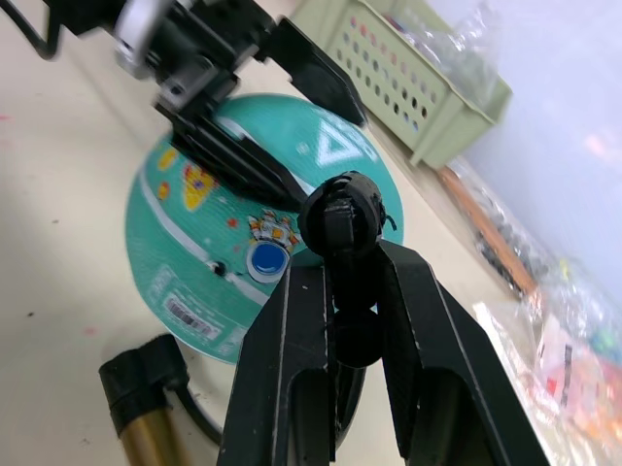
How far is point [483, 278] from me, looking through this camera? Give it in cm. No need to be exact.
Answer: Roughly 53 centimeters from the viewpoint.
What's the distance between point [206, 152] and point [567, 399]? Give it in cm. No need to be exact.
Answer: It's about 51 centimeters.
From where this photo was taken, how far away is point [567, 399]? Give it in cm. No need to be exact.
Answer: Somewhere near 45 centimeters.
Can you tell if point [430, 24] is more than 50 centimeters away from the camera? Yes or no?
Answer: Yes
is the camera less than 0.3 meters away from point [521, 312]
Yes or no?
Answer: No
